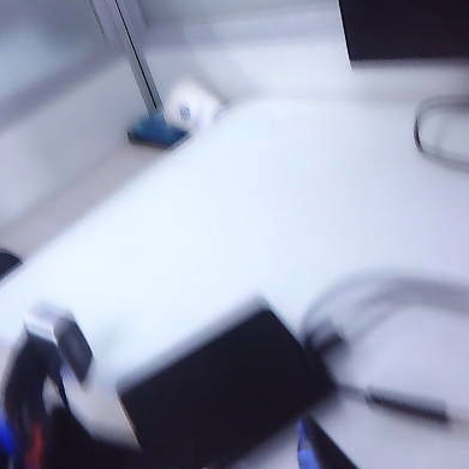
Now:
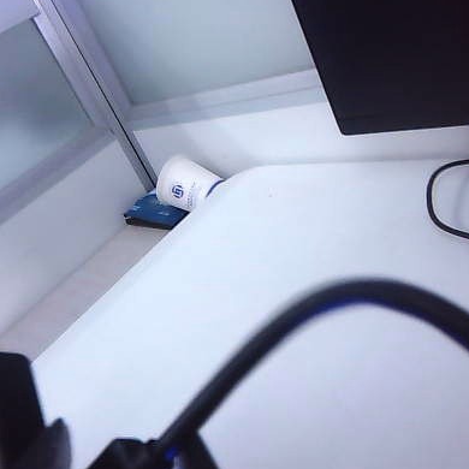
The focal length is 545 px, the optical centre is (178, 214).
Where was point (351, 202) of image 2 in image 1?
[347, 130]
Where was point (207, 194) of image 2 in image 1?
[211, 119]
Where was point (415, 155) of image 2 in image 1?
[407, 95]
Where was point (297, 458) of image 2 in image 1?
[290, 313]
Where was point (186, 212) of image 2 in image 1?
[189, 135]
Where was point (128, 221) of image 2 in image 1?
[130, 139]
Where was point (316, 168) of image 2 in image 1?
[317, 101]
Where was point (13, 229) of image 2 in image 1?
[25, 130]
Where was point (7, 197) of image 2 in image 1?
[22, 100]
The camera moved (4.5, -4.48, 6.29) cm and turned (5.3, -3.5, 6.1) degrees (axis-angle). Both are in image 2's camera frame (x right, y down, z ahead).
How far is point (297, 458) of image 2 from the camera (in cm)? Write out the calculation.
Match in image 1: (290, 313)
Lens distortion: small
Corrected for the turn = (290, 313) rotated by (-5.3, 3.5, -6.1) degrees = (341, 353)
Disparity in y = 353 - 458 = -105 px
Pixels from centre = 353 - 214 = 139 px
Depth = (focal length × move down - pixels from centre × move ahead) / disparity = (545 × (-4.48) - 139 × 6.29) / (-105) = (-2441.6 - 874.31) / (-105) = -3315.91 / (-105) = 31.6 cm
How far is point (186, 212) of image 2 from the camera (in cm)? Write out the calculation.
Match in image 1: (189, 135)
Lens distortion: small
Corrected for the turn = (189, 135) rotated by (-5.3, 3.5, -6.1) degrees = (216, 183)
Disparity in x = 216 - 186 = 30 px
Pixels from centre = 216 - 178 = 38 px
Depth = (focal length × move right - pixels from centre × move ahead) / disparity = (545 × 4.5 - 38 × 6.29) / 30 = (2452.5 - 239.02) / 30 = 2213.48 / 30 = 73.8 cm
